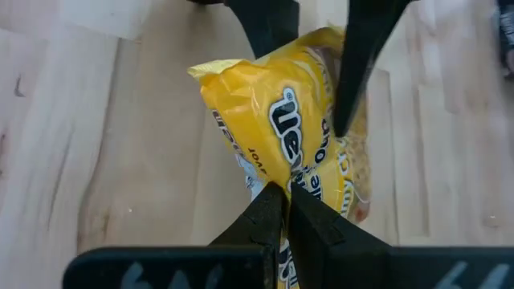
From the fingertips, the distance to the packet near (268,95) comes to 4.2 cm.
